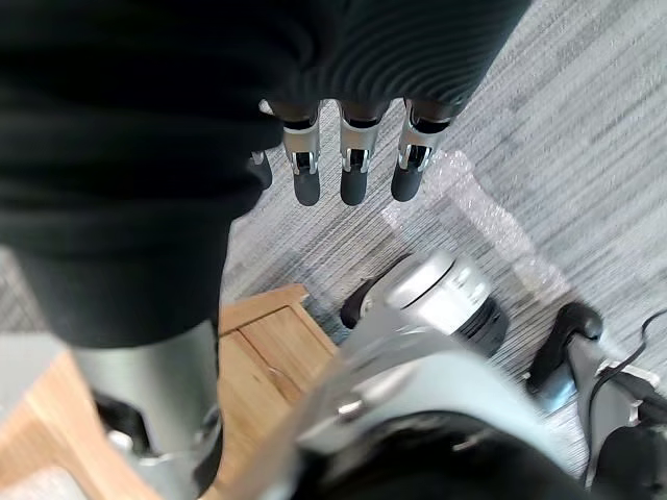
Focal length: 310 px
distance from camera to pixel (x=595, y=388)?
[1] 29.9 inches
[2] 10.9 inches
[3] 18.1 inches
3
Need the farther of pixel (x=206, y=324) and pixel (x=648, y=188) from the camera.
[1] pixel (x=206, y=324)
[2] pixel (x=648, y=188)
2
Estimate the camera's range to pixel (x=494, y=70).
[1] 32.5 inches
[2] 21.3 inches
2
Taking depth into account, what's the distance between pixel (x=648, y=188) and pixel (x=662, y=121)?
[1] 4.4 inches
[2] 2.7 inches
1
